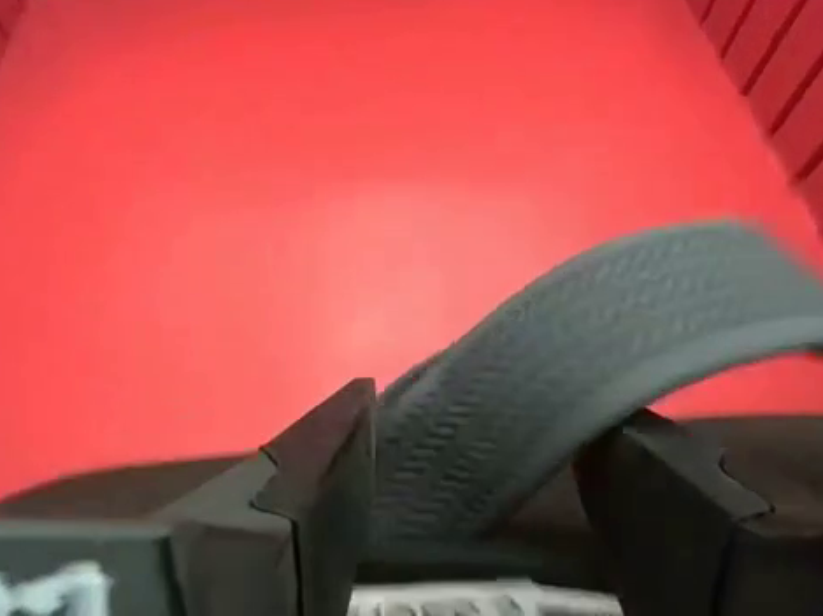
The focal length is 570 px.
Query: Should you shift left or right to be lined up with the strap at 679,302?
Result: right
